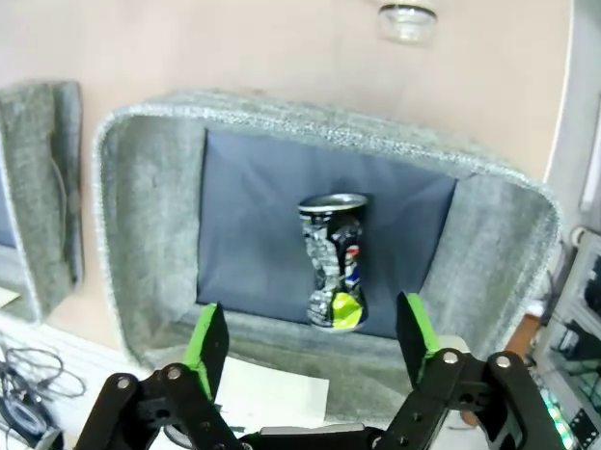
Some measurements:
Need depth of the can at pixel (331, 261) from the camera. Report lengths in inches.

about 10.1 in

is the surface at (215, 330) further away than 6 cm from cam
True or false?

true

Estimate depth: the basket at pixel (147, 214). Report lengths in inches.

about 10.0 in

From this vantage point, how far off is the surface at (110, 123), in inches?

about 6.7 in

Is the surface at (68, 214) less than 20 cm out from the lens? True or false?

false

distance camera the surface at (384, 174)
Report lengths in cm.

about 27.2 cm

